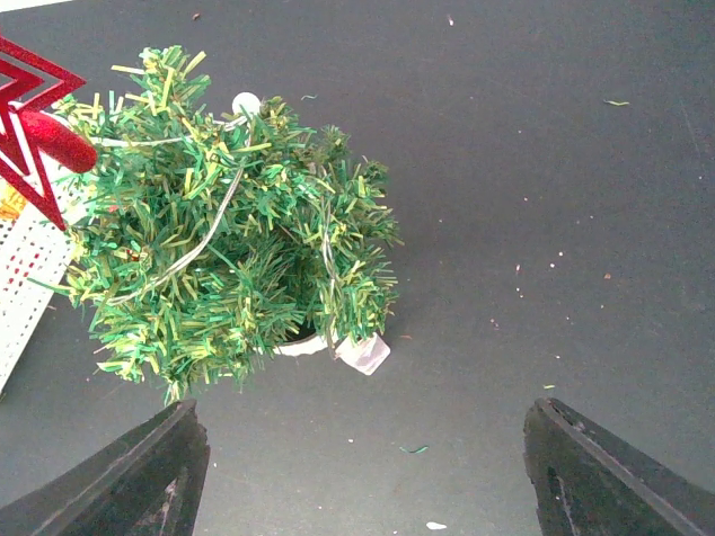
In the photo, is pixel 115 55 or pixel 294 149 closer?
pixel 294 149

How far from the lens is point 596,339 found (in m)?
0.379

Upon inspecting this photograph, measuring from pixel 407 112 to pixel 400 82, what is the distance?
0.042m

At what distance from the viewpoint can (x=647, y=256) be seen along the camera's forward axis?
1.287 ft

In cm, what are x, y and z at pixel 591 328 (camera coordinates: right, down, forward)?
(20.3, 5.2, 38.2)

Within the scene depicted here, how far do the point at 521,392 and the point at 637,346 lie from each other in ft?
0.343

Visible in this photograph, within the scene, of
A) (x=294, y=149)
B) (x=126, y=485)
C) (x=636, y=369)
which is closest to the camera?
(x=126, y=485)

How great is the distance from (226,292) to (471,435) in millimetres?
266

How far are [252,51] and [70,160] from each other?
48.4 cm

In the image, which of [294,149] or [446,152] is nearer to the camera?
[294,149]

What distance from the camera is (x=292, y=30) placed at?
22.05 inches

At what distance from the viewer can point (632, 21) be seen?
0.471 m

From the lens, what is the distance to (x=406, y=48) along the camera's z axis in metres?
0.516

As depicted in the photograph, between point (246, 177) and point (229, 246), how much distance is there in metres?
0.035

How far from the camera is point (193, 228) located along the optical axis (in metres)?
0.200

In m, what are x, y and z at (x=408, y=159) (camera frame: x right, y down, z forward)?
(0.054, -0.115, 0.469)

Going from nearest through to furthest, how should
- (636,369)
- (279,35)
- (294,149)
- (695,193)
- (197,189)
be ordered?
(197,189)
(294,149)
(636,369)
(695,193)
(279,35)

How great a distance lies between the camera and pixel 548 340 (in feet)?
1.265

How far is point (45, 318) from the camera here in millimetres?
490

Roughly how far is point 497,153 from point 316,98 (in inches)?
8.63

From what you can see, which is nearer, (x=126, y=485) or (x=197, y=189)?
(x=126, y=485)

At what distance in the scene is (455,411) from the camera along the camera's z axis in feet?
1.252

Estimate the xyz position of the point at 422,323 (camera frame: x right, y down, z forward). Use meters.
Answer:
(0.060, 0.052, 0.411)
